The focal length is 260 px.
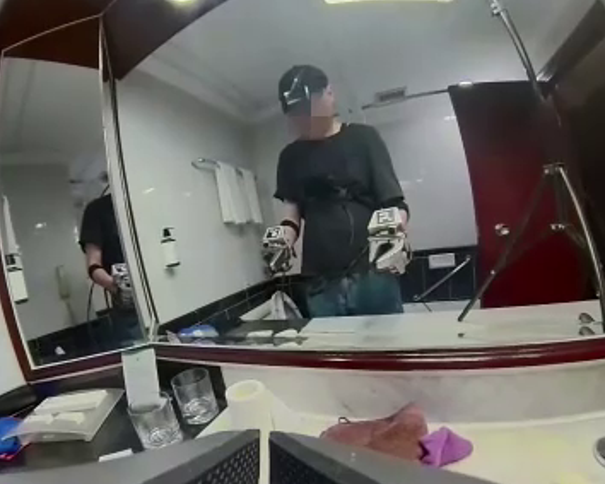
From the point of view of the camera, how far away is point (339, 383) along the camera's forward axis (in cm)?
37.4

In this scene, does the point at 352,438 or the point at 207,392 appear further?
the point at 207,392

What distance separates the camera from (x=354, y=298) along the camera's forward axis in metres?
1.000

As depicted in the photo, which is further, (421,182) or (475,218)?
(421,182)

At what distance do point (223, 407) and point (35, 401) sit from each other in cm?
56.8

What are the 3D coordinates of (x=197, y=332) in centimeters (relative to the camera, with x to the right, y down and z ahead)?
(-39.5, 33.4, 87.0)

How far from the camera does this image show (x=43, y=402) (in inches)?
14.11

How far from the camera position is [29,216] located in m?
1.166

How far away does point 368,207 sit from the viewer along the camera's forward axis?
0.999 meters

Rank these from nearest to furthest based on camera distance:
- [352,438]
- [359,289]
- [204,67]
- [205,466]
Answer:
[205,466], [352,438], [359,289], [204,67]

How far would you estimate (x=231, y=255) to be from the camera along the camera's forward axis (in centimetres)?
147.5

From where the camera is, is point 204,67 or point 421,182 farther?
point 421,182

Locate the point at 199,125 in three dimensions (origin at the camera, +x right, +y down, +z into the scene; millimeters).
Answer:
(-577, -701, 1417)

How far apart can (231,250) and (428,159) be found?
1.753 meters

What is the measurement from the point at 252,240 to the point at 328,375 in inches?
56.51

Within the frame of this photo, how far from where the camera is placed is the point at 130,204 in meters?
0.882

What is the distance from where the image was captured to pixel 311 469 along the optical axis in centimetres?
6.4

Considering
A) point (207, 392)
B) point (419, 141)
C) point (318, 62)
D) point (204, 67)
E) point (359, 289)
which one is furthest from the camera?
point (419, 141)

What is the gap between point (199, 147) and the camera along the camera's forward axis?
138.0cm

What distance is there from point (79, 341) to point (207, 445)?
1.997m

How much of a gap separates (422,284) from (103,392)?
2.469 meters

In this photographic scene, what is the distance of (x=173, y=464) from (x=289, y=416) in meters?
0.362

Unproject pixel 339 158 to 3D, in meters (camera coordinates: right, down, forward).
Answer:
(0.141, -0.319, 0.994)
